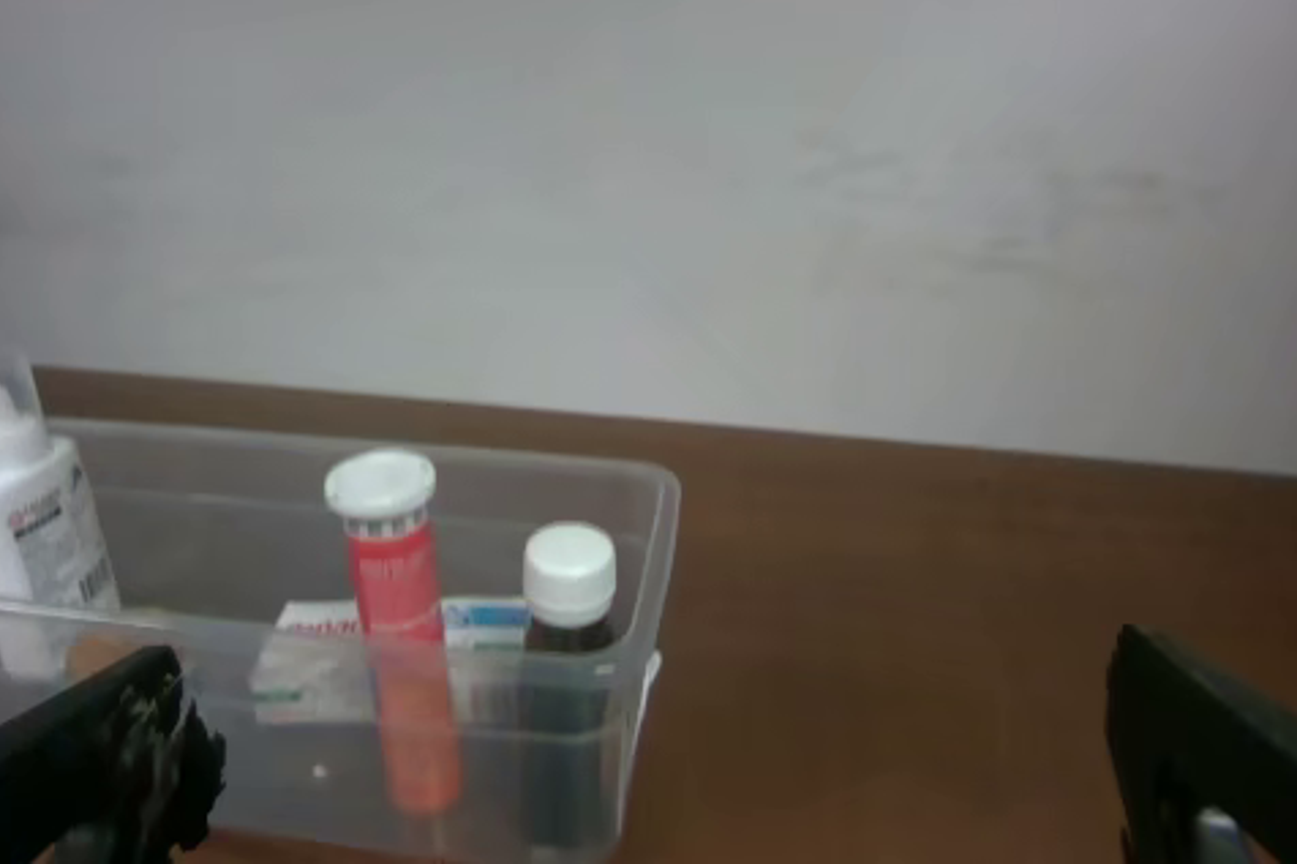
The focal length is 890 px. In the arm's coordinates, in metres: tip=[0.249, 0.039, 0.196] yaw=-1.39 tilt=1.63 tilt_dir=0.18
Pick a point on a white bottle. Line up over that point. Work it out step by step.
White bottle: pixel (25, 519)
Spot straight below the gripper: below the image
Gap right in the image ≈ -0.246 m
Gap up in the image ≈ 0.241 m
Image right, in the arm's axes = (cos(yaw), sin(yaw)) = (cos(-1.39), sin(-1.39)) = (0.180, -0.984)
Image up, in the arm's axes = (-sin(yaw), cos(yaw)) = (0.984, 0.180)
Move = gap right × image right + gap up × image up = -0.246 × (0.180, -0.984) + 0.241 × (0.984, 0.180) = (0.193, 0.285) m
New position = tip + move = (0.249, 0.039) + (0.193, 0.285) = (0.442, 0.324) m
Distance to move = √(0.193² + 0.285²) = 0.344 m
Lined up before moving (within 0.02 m)? 0.344 ≥ 0.02, so no
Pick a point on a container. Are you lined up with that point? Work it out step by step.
Container: pixel (224, 541)
Spot straight below the gripper: below the image
Gap right in the image ≈ -0.187 m
Gap up in the image ≈ 0.288 m
Image right, in the arm's axes = (cos(yaw), sin(yaw)) = (cos(-1.39), sin(-1.39)) = (0.180, -0.984)
Image up, in the arm's axes = (-sin(yaw), cos(yaw)) = (0.984, 0.180)
Move = gap right × image right + gap up × image up = -0.187 × (0.180, -0.984) + 0.288 × (0.984, 0.180) = (0.250, 0.236) m
New position = tip + move = (0.249, 0.039) + (0.250, 0.236) = (0.499, 0.275) m
Distance to move = √(0.250² + 0.236²) = 0.344 m
Lined up (within 0.02 m)? 0.344 ≥ 0.02, so no
